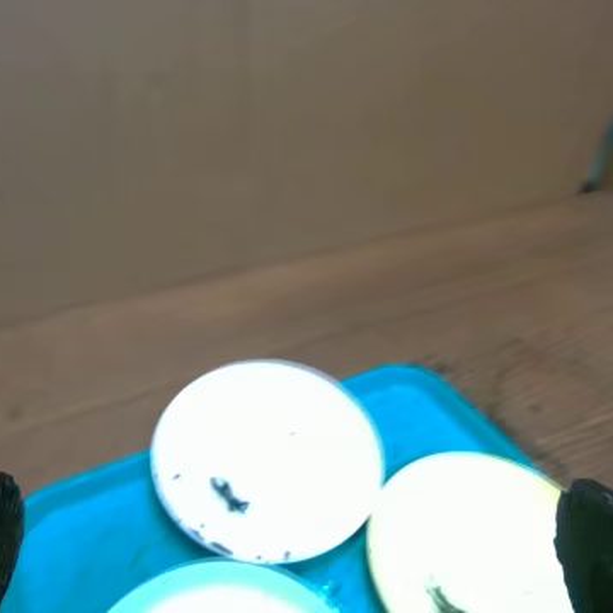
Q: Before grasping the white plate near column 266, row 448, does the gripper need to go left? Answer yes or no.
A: Yes
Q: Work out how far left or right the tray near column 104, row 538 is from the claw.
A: 13.7 cm to the left
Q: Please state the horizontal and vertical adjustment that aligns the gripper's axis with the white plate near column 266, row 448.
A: 1.9 cm to the left, 24.2 cm down
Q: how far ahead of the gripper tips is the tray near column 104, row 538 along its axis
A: 22.1 cm
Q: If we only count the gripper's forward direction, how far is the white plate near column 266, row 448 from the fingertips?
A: 29.9 cm
